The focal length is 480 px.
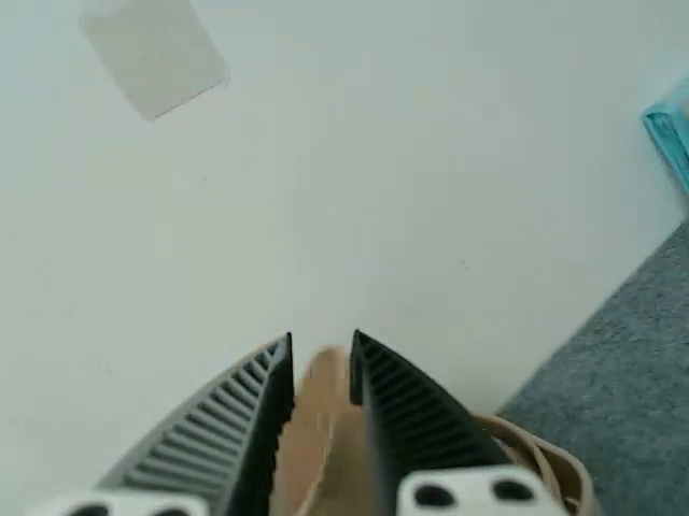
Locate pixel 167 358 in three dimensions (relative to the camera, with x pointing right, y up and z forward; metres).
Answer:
(-0.114, -0.062, 0.312)

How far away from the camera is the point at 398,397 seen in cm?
9.8

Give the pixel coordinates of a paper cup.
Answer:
(317, 425)

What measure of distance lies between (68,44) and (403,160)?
207mm

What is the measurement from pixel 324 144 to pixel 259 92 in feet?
0.166

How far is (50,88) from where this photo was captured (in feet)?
0.827

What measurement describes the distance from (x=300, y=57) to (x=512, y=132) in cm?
17.1

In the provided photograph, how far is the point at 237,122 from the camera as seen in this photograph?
0.955 feet

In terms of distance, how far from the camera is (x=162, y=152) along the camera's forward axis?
10.97 inches

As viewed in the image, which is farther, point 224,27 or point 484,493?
point 224,27

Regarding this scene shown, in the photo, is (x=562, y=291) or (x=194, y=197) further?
(x=562, y=291)

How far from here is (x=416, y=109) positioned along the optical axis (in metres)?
0.333

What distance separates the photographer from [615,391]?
34.3 centimetres

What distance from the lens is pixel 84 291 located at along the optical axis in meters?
0.280

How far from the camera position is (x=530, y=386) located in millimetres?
388

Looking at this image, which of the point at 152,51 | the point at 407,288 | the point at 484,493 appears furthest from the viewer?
the point at 407,288

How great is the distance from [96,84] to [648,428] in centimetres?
38.6

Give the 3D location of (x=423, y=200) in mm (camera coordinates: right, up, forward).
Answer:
(57, 45, 351)
